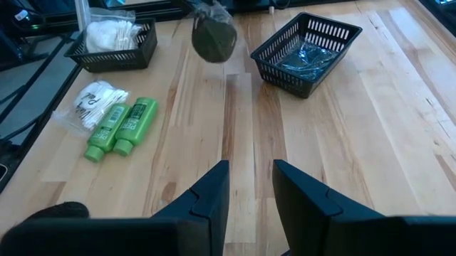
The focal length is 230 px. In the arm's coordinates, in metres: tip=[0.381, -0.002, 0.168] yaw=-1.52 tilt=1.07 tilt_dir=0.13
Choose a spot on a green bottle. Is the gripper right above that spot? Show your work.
Green bottle: at (137, 123)
Where the gripper would land: (266, 252)
Offset right in the image ≈ -0.173 m
Offset up in the image ≈ 0.170 m
Image right, in the arm's axes = (cos(yaw), sin(yaw)) = (cos(-1.52), sin(-1.52)) = (0.051, -0.999)
Image up, in the arm's axes = (-sin(yaw), cos(yaw)) = (0.999, 0.051)
Move = offset right × image right + offset up × image up = -0.173 × (0.051, -0.999) + 0.170 × (0.999, 0.051) = (0.161, 0.181) m
New position = tip + move = (0.381, -0.002) + (0.161, 0.181) = (0.542, 0.179) m
Distance to move = √(0.161² + 0.181²) = 0.242 m
Lined up (within 0.02 m)? 0.242 ≥ 0.02, so no
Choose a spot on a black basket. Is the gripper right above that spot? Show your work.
Black basket: at (331, 34)
Where the gripper would land: (266, 252)
Offset right in the image ≈ 0.145 m
Offset up in the image ≈ 0.327 m
Image right, in the arm's axes = (cos(yaw), sin(yaw)) = (cos(-1.52), sin(-1.52)) = (0.051, -0.999)
Image up, in the arm's axes = (-sin(yaw), cos(yaw)) = (0.999, 0.051)
Move = offset right × image right + offset up × image up = 0.145 × (0.051, -0.999) + 0.327 × (0.999, 0.051) = (0.334, -0.128) m
New position = tip + move = (0.381, -0.002) + (0.334, -0.128) = (0.715, -0.130) m
Distance to move = √(0.334² + (-0.128)²) = 0.358 m
Lined up (within 0.02 m)? 0.358 ≥ 0.02, so no
